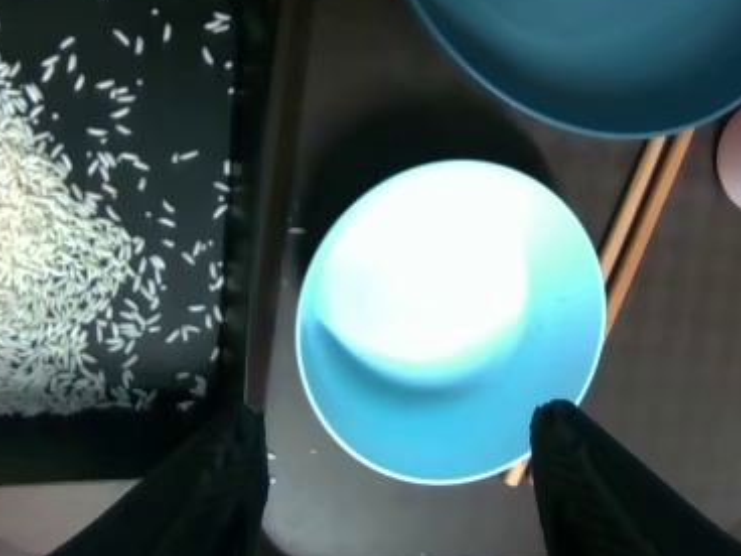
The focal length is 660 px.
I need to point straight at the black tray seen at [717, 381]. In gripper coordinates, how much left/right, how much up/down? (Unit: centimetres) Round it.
Right by 16 centimetres; down by 15 centimetres
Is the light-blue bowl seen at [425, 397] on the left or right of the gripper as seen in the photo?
Right
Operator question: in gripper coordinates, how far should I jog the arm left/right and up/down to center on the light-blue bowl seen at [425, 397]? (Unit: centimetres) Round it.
Right by 1 centimetre, down by 13 centimetres
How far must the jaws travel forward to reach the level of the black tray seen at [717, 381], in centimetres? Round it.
18 centimetres
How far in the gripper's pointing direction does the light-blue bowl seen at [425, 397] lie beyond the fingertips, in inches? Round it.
6 inches
